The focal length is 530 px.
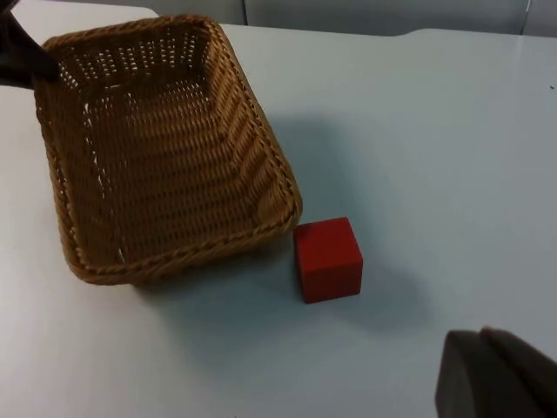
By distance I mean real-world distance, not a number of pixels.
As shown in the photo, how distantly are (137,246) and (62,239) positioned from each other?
0.295 ft

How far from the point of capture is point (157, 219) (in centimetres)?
52.0

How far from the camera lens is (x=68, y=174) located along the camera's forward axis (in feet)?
1.532

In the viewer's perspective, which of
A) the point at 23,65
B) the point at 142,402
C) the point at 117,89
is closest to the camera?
the point at 142,402

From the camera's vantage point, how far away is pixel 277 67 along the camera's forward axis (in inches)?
27.96

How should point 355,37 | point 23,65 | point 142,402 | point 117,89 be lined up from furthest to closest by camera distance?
1. point 355,37
2. point 117,89
3. point 23,65
4. point 142,402

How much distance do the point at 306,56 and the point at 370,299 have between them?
1.293 feet

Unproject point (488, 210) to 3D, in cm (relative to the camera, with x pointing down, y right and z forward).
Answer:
(-1.4, 20.6, 52.1)

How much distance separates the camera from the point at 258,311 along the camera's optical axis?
46.3cm

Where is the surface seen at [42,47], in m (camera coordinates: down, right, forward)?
(-0.175, -0.232, 0.529)

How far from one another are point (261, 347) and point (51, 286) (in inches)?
8.25

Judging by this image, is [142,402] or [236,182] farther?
[236,182]

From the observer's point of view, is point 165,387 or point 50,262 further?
point 50,262

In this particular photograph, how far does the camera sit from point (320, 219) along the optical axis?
20.79 inches

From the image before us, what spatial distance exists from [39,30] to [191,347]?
24.57 inches

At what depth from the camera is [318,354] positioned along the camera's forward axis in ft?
1.418

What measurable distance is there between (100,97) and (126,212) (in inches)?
6.65

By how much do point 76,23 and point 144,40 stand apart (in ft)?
1.040

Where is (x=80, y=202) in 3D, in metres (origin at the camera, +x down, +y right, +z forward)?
(-0.019, -0.171, 0.465)

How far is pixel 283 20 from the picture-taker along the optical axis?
83.1 cm

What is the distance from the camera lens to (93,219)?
0.478m

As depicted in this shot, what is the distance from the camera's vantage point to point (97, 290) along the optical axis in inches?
19.32

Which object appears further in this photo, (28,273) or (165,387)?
(28,273)
